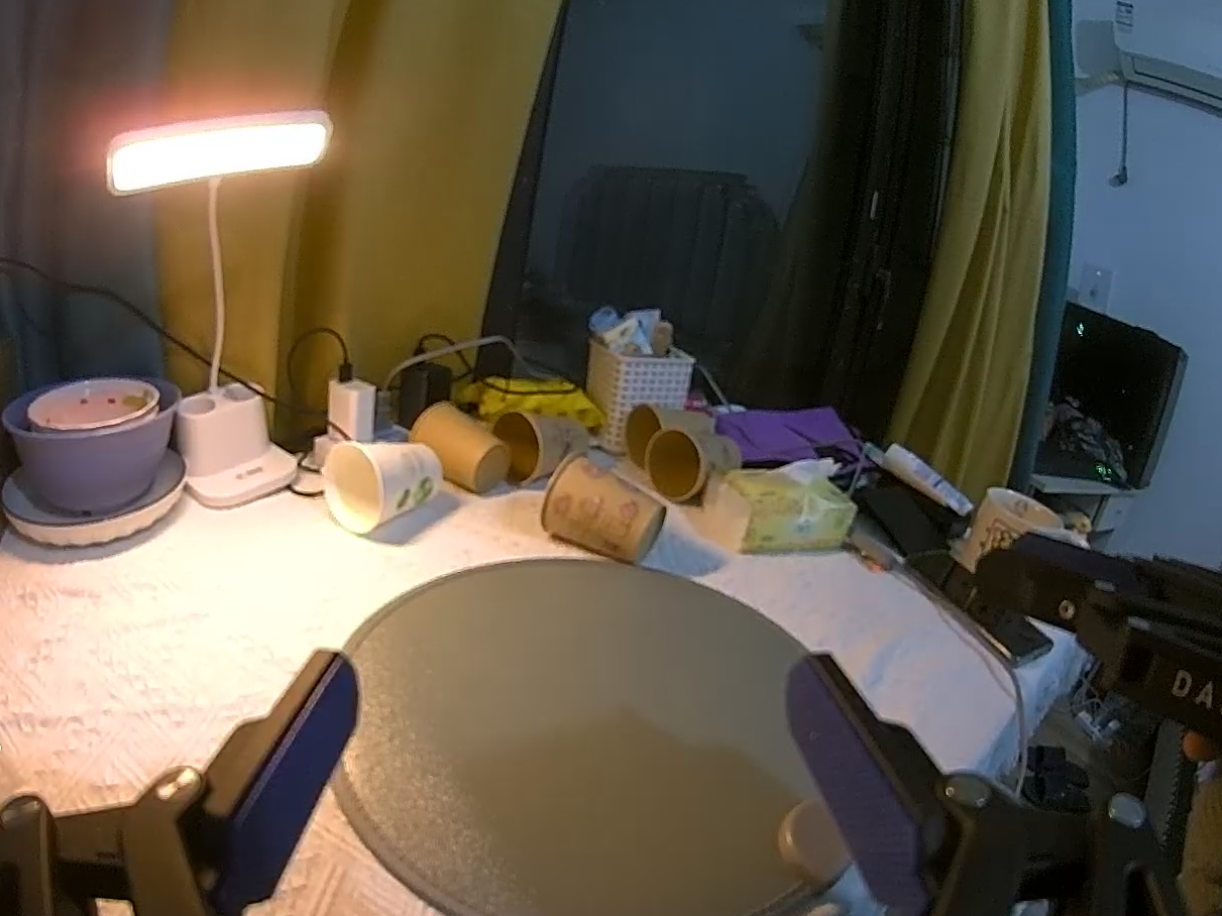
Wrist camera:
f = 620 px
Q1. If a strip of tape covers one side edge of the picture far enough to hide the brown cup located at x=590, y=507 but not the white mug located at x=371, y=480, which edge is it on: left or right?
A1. right

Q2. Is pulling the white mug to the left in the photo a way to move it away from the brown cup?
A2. yes

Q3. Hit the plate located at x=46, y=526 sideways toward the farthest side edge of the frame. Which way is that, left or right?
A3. right

